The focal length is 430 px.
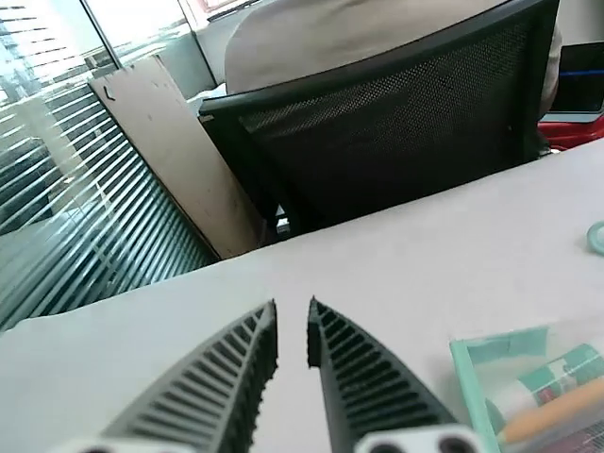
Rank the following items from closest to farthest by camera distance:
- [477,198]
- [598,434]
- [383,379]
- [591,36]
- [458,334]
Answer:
[383,379] < [598,434] < [458,334] < [477,198] < [591,36]

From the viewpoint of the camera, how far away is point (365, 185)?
0.68 m

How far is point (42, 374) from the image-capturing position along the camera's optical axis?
0.54m

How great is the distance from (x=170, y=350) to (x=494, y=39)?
502mm

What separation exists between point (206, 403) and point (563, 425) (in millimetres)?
239

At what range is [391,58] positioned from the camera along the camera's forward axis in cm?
49.3

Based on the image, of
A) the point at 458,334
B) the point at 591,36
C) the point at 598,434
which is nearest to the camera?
the point at 598,434

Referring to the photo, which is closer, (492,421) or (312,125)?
(492,421)

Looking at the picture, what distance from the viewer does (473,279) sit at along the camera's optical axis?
36.2cm

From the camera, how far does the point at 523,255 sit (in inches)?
14.19

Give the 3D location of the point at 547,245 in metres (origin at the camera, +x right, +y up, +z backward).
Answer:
(0.206, -0.014, -0.358)

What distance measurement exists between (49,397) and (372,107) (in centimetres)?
51.9

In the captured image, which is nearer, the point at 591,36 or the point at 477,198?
the point at 477,198

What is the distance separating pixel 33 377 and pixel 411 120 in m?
0.59

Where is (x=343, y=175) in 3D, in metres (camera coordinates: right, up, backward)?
(0.065, 0.085, -0.669)

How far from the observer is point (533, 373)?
0.27m

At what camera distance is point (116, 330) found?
1.809ft

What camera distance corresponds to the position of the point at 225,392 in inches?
3.77

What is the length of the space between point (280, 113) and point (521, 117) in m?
0.33

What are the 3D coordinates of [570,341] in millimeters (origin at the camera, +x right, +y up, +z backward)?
(177, -74, -281)

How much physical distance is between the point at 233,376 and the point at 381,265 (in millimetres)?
343

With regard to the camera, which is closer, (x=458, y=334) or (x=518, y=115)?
(x=458, y=334)

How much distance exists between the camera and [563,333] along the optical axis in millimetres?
288
